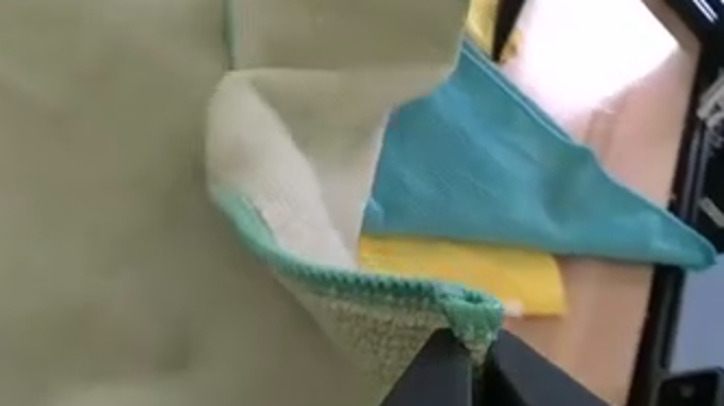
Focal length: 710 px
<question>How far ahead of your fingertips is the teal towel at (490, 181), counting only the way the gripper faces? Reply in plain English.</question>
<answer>Looking down the gripper's axis, the fingertips are behind the teal towel by 285 mm.</answer>
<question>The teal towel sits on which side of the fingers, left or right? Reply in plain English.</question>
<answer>To bring the tool in line with the teal towel, nudge it right.</answer>
